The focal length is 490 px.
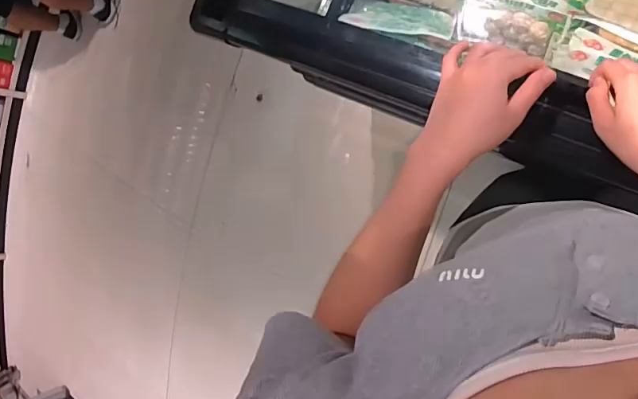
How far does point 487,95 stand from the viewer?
0.38 metres

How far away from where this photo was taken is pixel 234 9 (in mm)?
628

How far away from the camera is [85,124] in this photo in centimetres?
174.6

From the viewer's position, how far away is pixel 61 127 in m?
1.84
